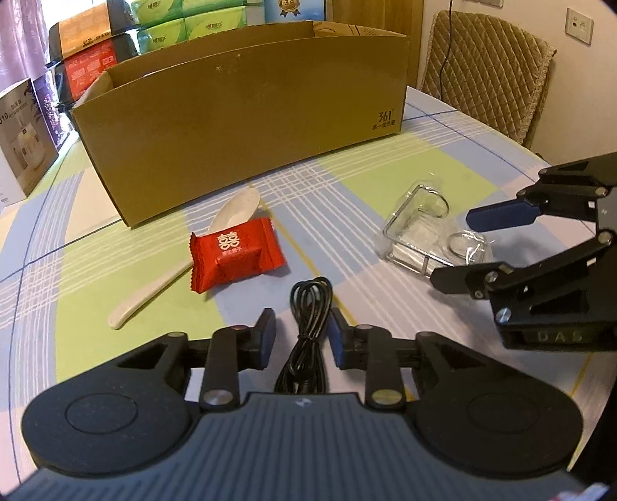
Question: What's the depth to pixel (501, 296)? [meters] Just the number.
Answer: 0.106

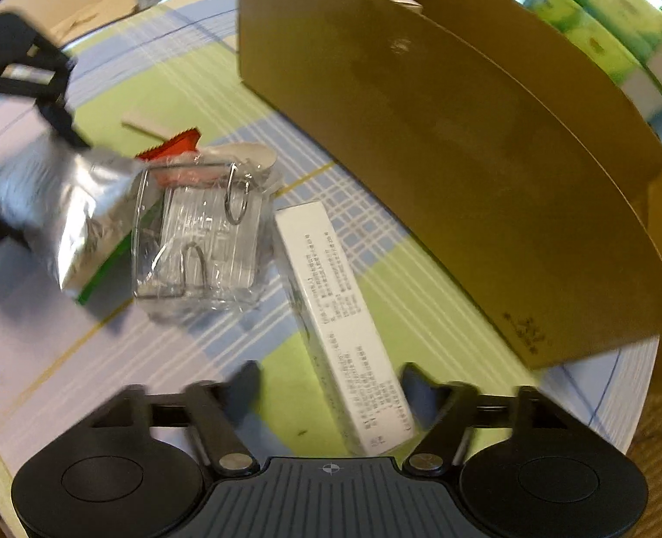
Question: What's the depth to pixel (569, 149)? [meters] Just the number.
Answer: 0.090

